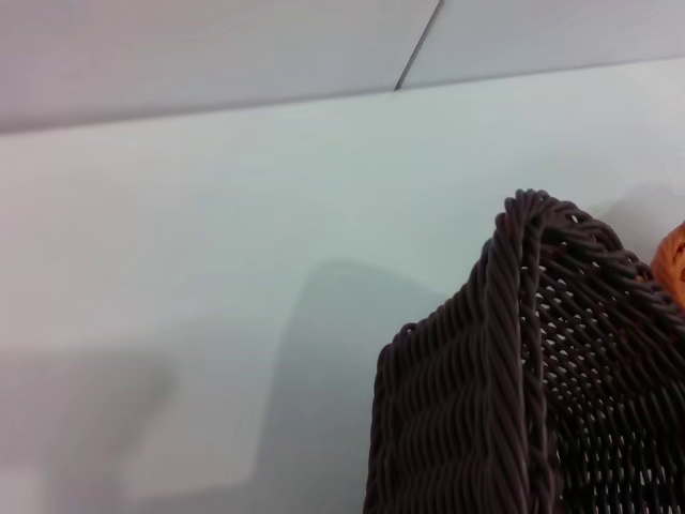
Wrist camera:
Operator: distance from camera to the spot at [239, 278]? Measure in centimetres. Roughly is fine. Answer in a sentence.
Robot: The range from the camera to the spot at [239, 278] is 39cm.
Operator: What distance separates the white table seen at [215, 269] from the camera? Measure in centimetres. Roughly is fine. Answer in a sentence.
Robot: From the viewpoint of this photo, the white table seen at [215, 269] is 39cm away.
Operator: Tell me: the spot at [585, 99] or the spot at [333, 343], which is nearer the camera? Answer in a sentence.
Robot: Measured from the camera, the closer of the spot at [585, 99] and the spot at [333, 343] is the spot at [333, 343].
